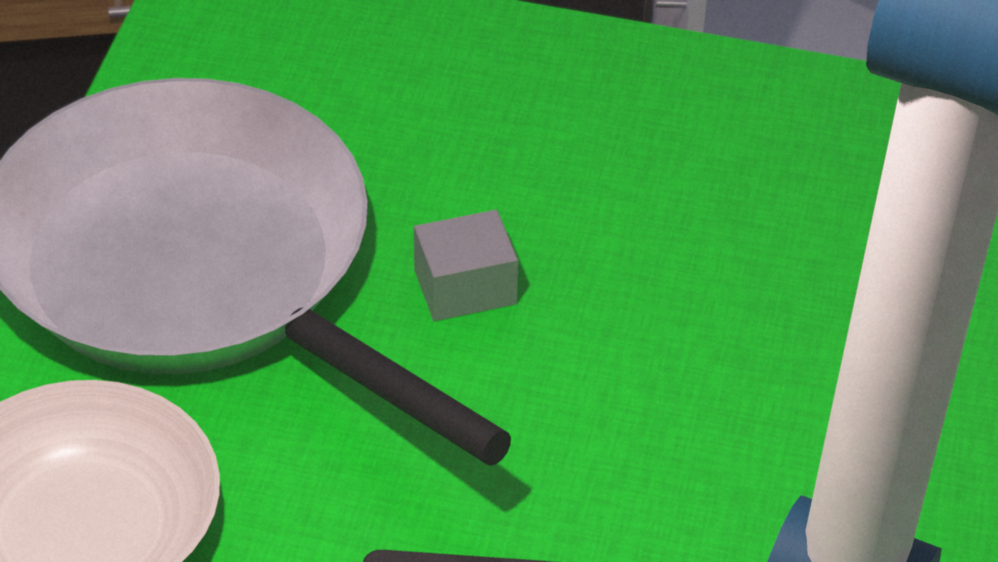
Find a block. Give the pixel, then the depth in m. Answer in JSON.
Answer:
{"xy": [465, 264], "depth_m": 1.563}

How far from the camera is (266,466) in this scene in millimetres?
1505

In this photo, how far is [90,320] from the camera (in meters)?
1.575

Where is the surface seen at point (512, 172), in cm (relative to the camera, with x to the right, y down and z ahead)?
(0.9, -7.1, 167.7)

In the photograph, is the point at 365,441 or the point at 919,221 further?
the point at 365,441

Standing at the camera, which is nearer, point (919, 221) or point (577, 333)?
point (919, 221)

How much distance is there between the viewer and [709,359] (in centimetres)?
156.9

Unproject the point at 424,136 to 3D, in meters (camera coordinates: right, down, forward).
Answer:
(-0.049, -0.096, 1.698)

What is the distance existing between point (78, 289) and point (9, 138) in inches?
48.42

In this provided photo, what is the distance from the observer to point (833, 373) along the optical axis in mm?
1564

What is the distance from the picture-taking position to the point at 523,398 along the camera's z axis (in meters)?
1.545

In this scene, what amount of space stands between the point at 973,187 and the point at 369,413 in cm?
58.0

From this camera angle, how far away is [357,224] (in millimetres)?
1585

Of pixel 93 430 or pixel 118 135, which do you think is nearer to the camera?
pixel 93 430

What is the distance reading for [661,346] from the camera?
1.576m

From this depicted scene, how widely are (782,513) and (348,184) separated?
1.144 ft

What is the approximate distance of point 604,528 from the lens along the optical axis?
147.9cm

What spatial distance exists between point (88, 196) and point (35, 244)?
2.03 inches
